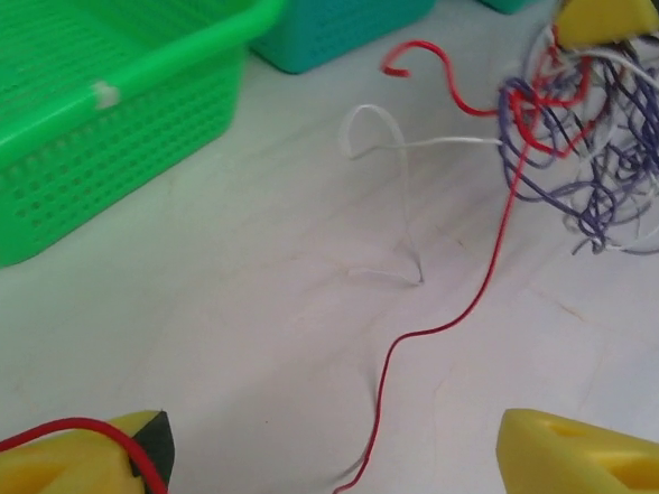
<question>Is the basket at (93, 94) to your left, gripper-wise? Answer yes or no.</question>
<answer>Yes.</answer>
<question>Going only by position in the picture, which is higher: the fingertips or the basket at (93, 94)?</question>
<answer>The basket at (93, 94).</answer>
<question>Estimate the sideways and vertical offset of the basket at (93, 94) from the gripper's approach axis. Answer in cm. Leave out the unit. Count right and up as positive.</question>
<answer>[-9.5, 5.9]</answer>
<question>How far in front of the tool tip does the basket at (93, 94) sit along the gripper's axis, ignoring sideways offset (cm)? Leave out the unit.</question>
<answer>11.5</answer>
